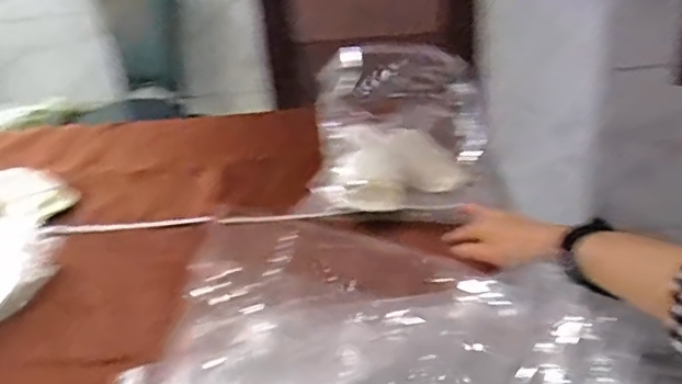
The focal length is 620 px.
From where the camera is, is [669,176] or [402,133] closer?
[402,133]

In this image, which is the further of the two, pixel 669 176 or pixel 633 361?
pixel 669 176

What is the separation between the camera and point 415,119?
3.194ft

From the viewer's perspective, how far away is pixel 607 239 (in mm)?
568

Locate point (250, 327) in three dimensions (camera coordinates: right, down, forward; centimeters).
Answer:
(-8.8, 13.2, 60.5)

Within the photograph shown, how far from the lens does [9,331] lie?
2.353ft

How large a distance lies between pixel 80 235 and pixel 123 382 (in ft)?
1.034

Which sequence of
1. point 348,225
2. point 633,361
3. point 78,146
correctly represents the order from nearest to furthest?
point 633,361 < point 348,225 < point 78,146

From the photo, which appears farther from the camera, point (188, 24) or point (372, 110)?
point (188, 24)

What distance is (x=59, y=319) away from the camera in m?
0.746

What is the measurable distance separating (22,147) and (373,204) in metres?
0.812

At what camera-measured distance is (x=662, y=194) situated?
1.666 meters

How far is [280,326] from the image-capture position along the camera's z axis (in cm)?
59.3

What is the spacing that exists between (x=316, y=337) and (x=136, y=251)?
358mm

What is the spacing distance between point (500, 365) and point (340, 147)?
52.3 cm

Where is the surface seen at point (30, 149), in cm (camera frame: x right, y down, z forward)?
(-62.8, -8.5, 125.5)

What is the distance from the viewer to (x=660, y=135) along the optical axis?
150.3 cm

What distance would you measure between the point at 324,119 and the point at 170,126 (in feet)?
1.122

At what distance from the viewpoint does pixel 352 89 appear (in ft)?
3.371

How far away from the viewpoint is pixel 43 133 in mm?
1287

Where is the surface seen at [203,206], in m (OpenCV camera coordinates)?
(-0.223, 0.024, 1.005)

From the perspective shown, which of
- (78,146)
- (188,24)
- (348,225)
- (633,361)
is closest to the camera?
(633,361)

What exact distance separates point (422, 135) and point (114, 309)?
514 mm
